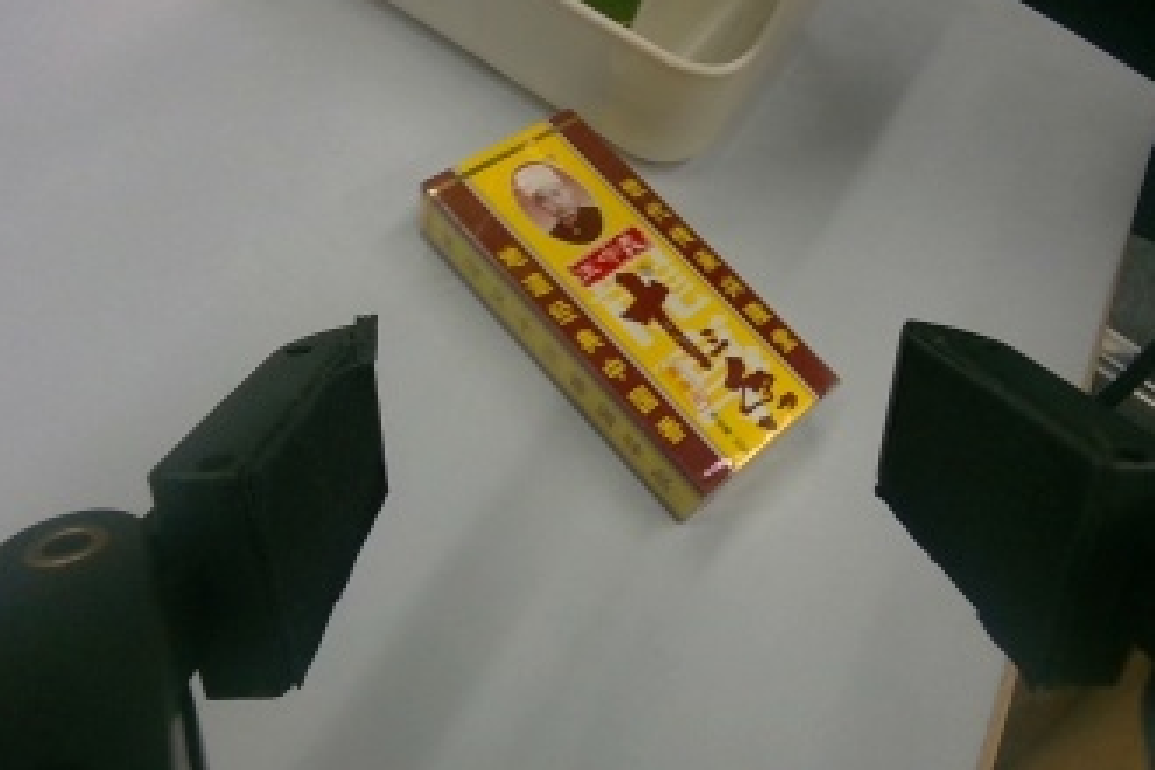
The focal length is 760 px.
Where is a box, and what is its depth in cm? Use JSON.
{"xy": [673, 355], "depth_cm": 20.9}
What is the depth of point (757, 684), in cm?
19.9
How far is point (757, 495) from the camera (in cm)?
22.3
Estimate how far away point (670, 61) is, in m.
0.220
